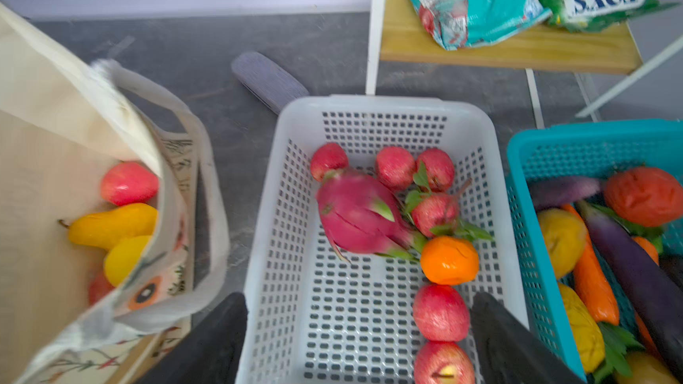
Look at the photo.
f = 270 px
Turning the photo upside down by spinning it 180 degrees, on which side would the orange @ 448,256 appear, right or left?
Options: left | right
left
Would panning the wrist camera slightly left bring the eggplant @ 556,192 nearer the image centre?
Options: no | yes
no
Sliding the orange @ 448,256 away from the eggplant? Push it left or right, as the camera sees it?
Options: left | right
left
